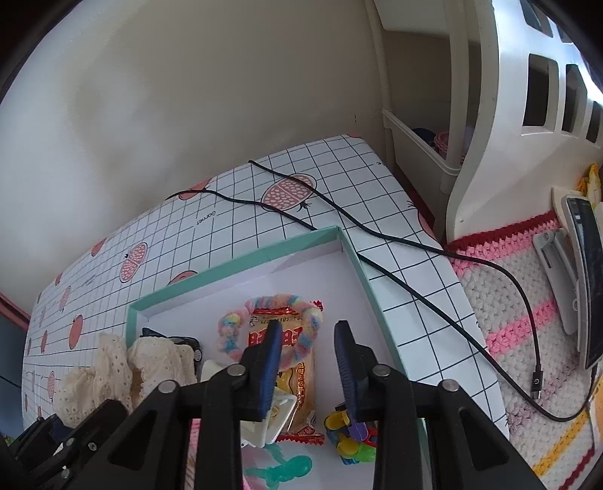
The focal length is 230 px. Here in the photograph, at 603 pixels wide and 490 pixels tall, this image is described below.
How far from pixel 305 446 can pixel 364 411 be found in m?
0.10

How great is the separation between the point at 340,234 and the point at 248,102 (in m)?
0.31

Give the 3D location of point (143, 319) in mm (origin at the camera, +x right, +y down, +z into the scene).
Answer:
(-178, 59, 204)

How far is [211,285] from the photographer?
201 mm

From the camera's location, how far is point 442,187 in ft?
0.79

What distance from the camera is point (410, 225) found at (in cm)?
19.9

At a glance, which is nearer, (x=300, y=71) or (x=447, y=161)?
(x=447, y=161)

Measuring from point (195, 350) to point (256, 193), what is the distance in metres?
0.20

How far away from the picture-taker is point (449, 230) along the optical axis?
0.576 ft

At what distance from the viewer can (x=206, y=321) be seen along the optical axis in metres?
0.19

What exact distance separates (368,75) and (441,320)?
1.273 ft

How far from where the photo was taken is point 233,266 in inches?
7.55

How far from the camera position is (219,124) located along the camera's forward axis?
13.12 inches

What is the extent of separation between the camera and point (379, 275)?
182 mm

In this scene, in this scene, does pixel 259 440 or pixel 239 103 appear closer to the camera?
pixel 259 440

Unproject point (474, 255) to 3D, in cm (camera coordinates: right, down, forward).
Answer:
(14.8, -0.9, 16.4)

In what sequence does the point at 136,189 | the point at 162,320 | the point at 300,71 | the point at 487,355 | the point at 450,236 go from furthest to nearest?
the point at 136,189, the point at 300,71, the point at 162,320, the point at 450,236, the point at 487,355
